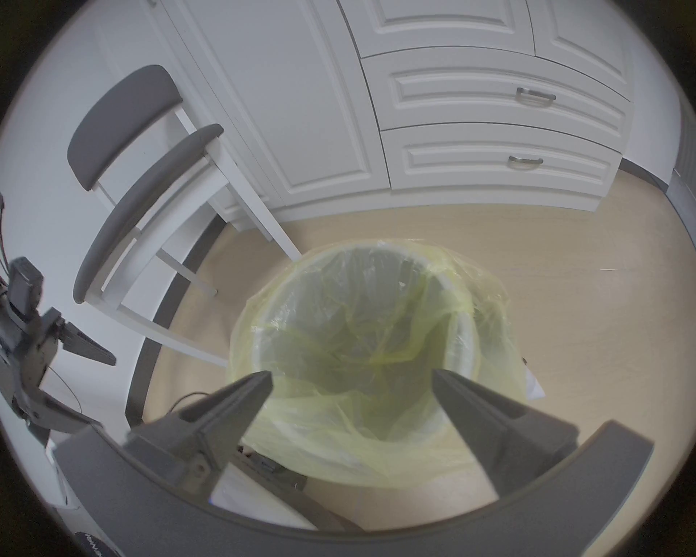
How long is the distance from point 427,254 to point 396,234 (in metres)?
0.38

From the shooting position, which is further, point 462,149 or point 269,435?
point 462,149

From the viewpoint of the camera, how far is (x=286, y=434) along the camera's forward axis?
13.0 centimetres

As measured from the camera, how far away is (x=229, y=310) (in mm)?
595

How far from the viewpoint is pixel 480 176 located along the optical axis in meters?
0.43

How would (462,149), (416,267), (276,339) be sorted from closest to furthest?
(416,267), (276,339), (462,149)

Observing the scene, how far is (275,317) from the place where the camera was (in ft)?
0.73

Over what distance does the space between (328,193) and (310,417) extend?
62.0 cm

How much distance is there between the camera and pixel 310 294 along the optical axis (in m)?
0.24

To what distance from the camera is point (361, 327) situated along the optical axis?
0.27m

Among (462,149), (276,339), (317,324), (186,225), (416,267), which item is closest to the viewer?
(416,267)

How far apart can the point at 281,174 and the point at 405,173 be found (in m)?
0.40

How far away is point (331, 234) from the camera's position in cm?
63.9

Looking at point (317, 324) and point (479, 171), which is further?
point (479, 171)

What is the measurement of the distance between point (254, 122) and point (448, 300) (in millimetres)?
643

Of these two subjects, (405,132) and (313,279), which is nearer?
(313,279)

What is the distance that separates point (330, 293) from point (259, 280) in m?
0.48

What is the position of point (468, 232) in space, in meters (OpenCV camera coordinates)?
(0.343, -0.131, 0.471)

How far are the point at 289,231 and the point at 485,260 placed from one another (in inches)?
26.87

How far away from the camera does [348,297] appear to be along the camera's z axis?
0.802 feet

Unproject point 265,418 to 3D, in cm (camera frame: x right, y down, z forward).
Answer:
(-7.6, 13.0, 14.1)

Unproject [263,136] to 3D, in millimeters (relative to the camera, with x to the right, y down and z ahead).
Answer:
(-252, -424, 445)

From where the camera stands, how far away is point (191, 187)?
8.55 inches
